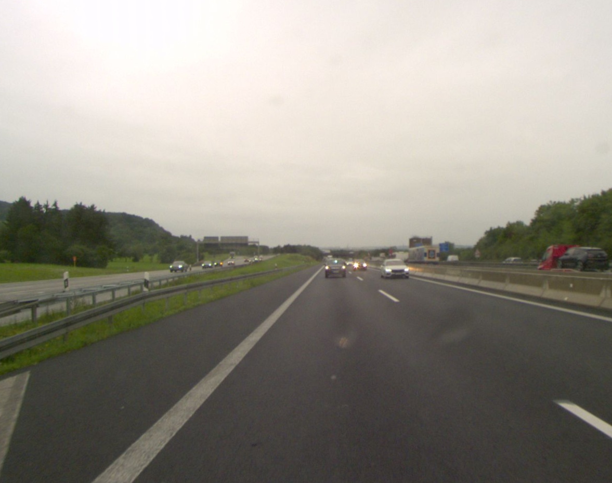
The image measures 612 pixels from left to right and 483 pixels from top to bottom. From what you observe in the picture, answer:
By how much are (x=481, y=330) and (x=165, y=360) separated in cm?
656

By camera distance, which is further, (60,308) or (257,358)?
(60,308)

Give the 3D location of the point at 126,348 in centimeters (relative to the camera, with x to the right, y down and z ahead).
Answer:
(-356, 217, 962)

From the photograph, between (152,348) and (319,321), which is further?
(319,321)

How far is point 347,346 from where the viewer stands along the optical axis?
8.84m

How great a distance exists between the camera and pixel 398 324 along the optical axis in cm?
1140

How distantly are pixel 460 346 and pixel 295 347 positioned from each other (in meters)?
3.08

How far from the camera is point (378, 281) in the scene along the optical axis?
31523 mm

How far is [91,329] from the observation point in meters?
11.0

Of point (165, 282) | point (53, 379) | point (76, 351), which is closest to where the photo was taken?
point (53, 379)

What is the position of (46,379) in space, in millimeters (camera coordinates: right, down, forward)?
(-3859, 2089, 7202)

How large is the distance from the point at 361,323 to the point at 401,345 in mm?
3188

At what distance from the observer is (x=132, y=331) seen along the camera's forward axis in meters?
12.1

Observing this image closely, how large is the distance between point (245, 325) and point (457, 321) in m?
5.44

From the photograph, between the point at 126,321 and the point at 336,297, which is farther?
the point at 336,297

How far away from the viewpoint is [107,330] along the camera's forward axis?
11450mm

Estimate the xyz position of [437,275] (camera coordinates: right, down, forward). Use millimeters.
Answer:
(9200, 2380, 32159)

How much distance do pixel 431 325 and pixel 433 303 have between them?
16.9 ft

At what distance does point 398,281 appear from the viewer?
101ft

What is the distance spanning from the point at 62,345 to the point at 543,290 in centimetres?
1441

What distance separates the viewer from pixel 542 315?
12.1 metres

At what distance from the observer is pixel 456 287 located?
23.3m

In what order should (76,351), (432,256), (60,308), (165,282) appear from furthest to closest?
(432,256) > (165,282) > (60,308) > (76,351)
